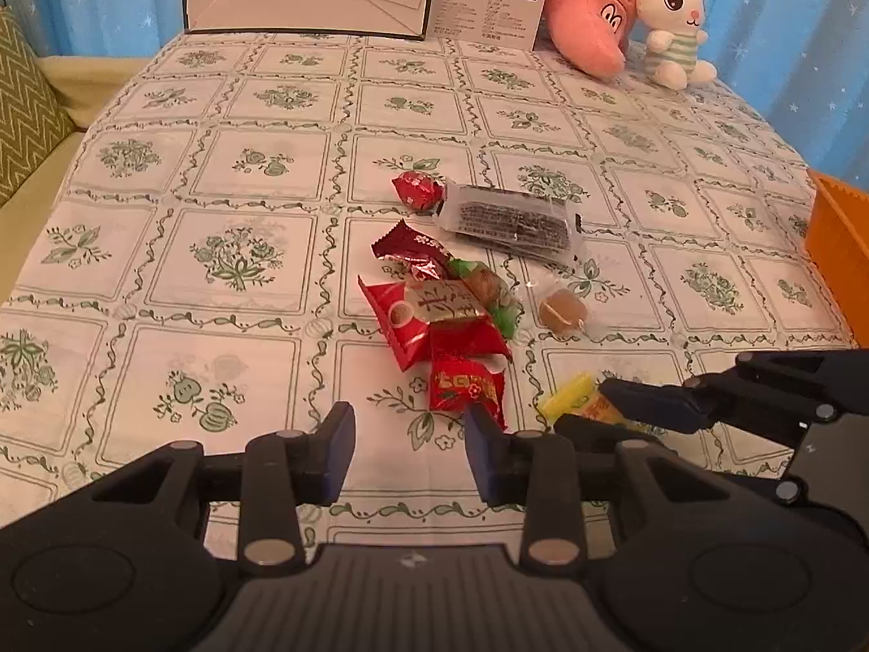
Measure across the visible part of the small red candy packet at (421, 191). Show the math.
Real span ≈ 2.9 cm
Opposite edges: (402, 172), (435, 205)
Apparent span = √((435 − 402)² + (205 − 172)²) = 47 px
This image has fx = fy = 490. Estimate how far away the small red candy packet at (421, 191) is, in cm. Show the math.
Depth = focal length × real span / apparent span = 490 × 2.9 / 47 = 30.2 cm
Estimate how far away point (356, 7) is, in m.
0.45
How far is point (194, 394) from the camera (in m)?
0.20
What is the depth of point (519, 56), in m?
0.50
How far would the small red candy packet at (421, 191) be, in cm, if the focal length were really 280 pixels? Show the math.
Depth = focal length × real span / apparent span = 280 × 2.9 / 47 = 17.3 cm
